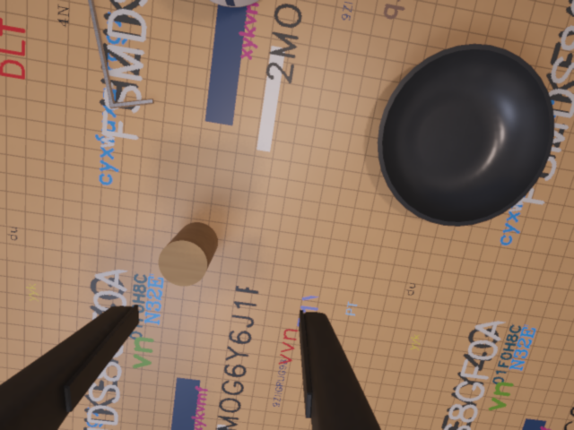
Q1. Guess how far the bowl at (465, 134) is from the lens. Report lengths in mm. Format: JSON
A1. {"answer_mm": 251}

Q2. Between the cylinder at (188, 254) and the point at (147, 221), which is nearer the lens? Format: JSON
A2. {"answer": "cylinder at (188, 254)"}

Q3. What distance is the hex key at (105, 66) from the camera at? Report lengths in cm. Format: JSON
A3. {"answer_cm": 23.5}

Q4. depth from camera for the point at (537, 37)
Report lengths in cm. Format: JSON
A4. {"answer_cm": 24.2}

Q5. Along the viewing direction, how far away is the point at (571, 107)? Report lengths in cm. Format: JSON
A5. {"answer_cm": 25.3}

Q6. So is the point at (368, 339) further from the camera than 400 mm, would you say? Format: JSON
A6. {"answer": false}

